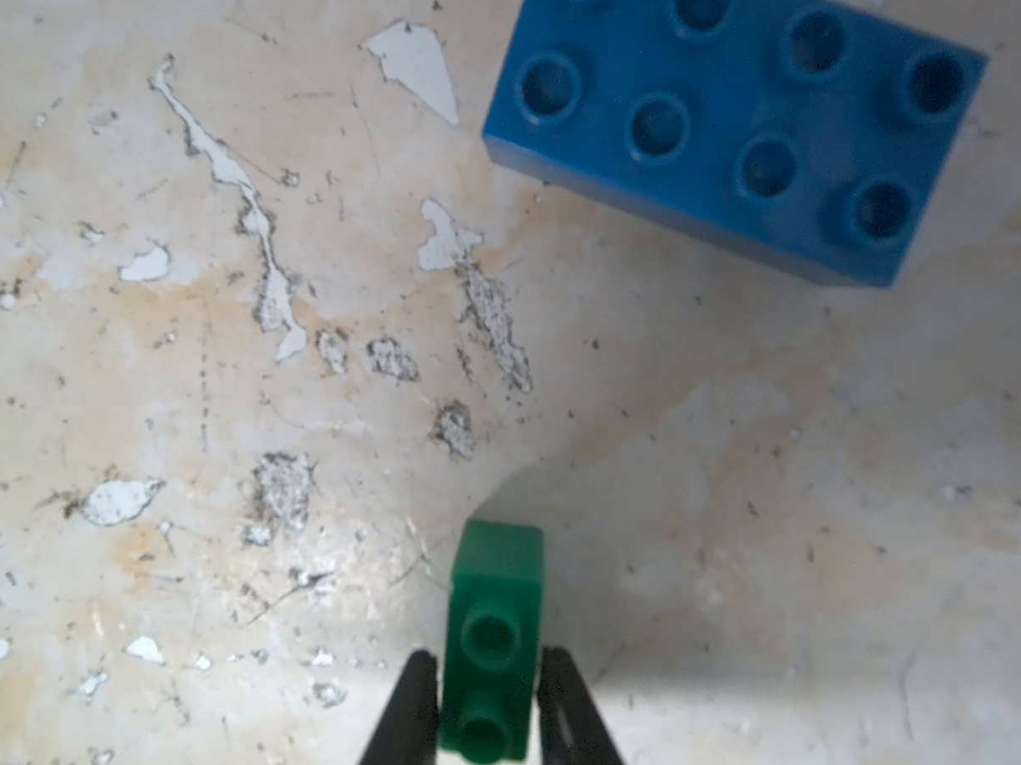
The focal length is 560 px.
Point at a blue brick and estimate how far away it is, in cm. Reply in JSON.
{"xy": [746, 111], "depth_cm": 7.8}
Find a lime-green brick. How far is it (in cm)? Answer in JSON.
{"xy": [494, 605], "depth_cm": 8.5}
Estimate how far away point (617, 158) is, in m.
0.081
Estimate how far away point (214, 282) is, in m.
0.109
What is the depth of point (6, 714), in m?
0.125
